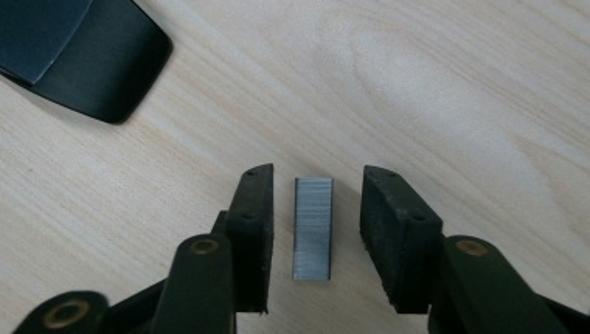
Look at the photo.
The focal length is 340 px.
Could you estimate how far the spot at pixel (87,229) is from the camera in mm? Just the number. 125
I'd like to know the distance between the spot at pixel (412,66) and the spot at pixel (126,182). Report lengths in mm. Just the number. 114
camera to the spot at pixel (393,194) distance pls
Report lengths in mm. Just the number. 80
